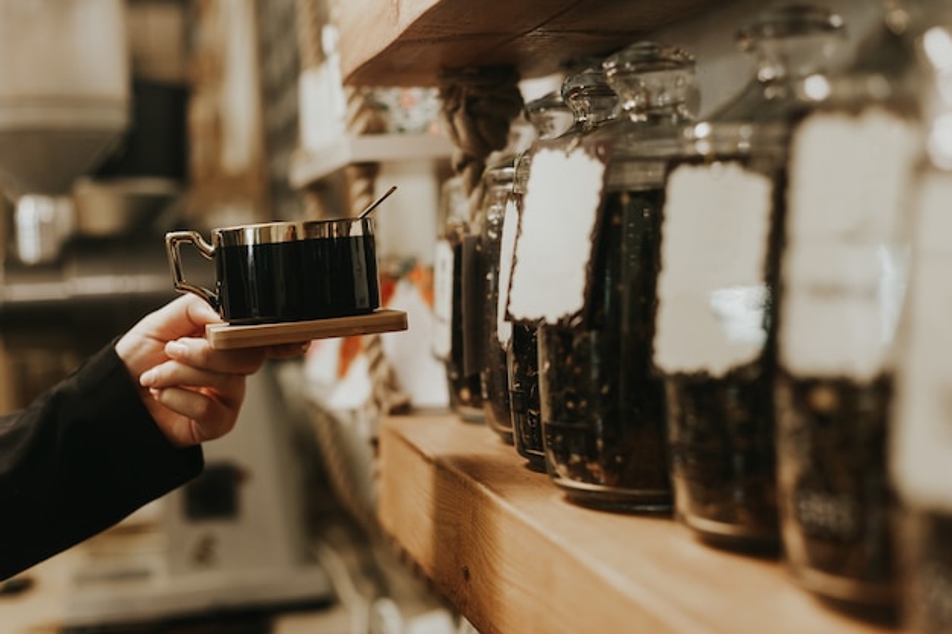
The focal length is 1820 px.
Taking the wooden coaster at pixel (303, 330) and the glass jar at pixel (621, 303) at their real sizes, the bigger is the glass jar.
A ruler laid along the black coffee mug at pixel (285, 269) would read about 13.0 centimeters.
Taking depth into account, the wooden coaster at pixel (303, 330) and the black coffee mug at pixel (285, 269) are 4.2 centimeters apart.
